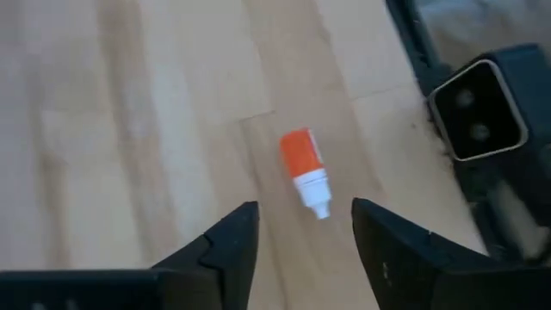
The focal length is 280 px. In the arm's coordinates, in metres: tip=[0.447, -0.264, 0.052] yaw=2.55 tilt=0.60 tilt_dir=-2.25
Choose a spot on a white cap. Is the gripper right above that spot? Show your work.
White cap: at (311, 183)
Spot straight below the gripper: (290, 214)
Offset right in the image ≈ 0.009 m
Offset up in the image ≈ 0.015 m
Image right, in the arm's axes = (cos(yaw), sin(yaw)) = (cos(2.55), sin(2.55)) = (-0.830, 0.558)
Image up, in the arm's axes = (-sin(yaw), cos(yaw)) = (-0.558, -0.830)
Move = offset right × image right + offset up × image up = 0.009 × (-0.830, 0.558) + 0.015 × (-0.558, -0.830) = (-0.016, -0.007) m
New position = tip + move = (0.447, -0.264) + (-0.016, -0.007) = (0.431, -0.271) m
Distance to move = √((-0.016)² + (-0.007)²) = 0.017 m
Lined up (within 0.02 m)? 0.017 < 0.02, so yes
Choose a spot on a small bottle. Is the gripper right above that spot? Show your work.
Small bottle: at (297, 143)
Spot straight below the gripper: (290, 214)
Offset right in the image ≈ 0.002 m
Offset up in the image ≈ 0.038 m
Image right, in the arm's axes = (cos(yaw), sin(yaw)) = (cos(2.55), sin(2.55)) = (-0.830, 0.558)
Image up, in the arm's axes = (-sin(yaw), cos(yaw)) = (-0.558, -0.830)
Move = offset right × image right + offset up × image up = 0.002 × (-0.830, 0.558) + 0.038 × (-0.558, -0.830) = (-0.023, -0.030) m
New position = tip + move = (0.447, -0.264) + (-0.023, -0.030) = (0.424, -0.294) m
Distance to move = √((-0.023)² + (-0.030)²) = 0.038 m
Lined up (within 0.02 m)? 0.038 ≥ 0.02, so no
